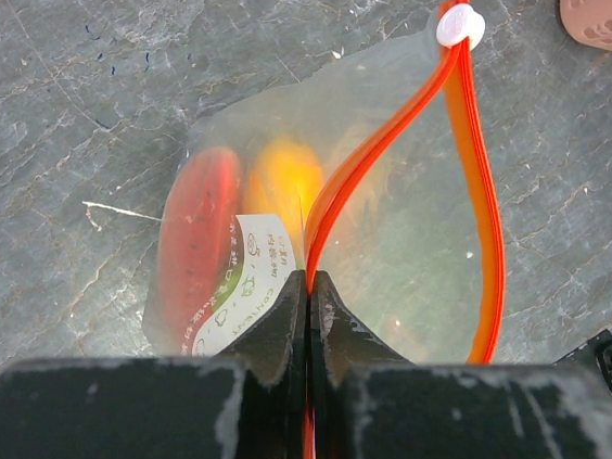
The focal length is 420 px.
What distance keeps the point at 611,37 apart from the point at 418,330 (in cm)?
33.9

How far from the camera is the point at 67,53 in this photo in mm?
316

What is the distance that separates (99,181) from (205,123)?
9.3 centimetres

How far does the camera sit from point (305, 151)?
357 millimetres

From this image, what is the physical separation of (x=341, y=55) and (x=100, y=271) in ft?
0.876

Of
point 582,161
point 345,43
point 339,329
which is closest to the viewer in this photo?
point 339,329

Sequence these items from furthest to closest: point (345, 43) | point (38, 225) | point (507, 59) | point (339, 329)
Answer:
point (507, 59)
point (345, 43)
point (38, 225)
point (339, 329)

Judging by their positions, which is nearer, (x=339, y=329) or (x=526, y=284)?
(x=339, y=329)

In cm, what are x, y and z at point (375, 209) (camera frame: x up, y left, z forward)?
(1.8, -6.3, 38.1)

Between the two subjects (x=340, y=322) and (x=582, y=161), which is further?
(x=582, y=161)

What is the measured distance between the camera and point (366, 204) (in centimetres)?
37.8

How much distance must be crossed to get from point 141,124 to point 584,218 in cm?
44.3

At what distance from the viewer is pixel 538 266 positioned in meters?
0.427

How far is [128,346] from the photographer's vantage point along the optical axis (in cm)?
33.5

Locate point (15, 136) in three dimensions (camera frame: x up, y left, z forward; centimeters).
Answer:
(6.8, 21.2, 31.0)

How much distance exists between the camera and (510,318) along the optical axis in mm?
421

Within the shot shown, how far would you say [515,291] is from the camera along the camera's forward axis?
421 millimetres

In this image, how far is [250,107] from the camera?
1.149 ft

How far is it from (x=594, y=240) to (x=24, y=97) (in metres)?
0.544

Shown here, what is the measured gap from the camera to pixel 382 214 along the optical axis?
38.2 cm

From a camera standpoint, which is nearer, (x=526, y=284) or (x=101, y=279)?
(x=101, y=279)

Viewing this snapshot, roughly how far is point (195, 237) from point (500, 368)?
314mm

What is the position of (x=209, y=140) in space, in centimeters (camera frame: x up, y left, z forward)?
(7.2, 7.8, 34.4)
